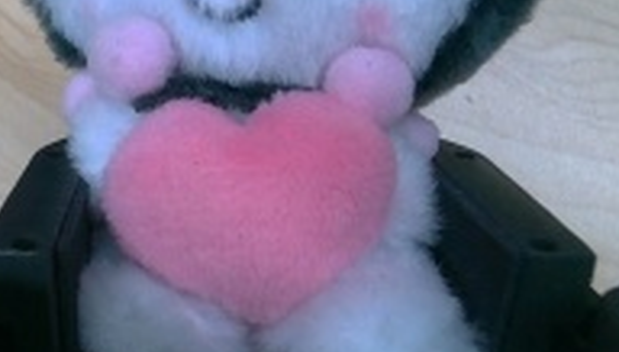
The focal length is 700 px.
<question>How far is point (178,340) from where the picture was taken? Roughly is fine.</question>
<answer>0.07 meters</answer>
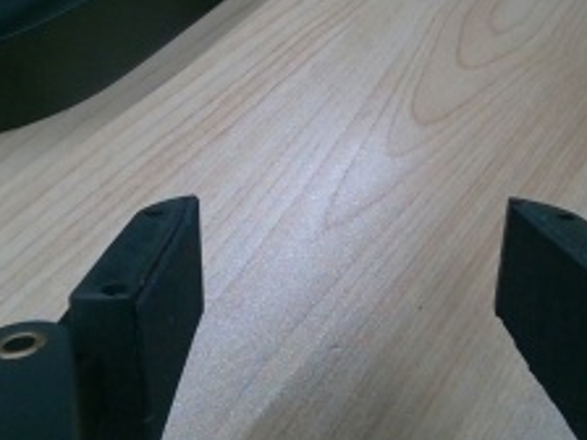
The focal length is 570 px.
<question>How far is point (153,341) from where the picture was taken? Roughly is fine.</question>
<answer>0.08 meters</answer>
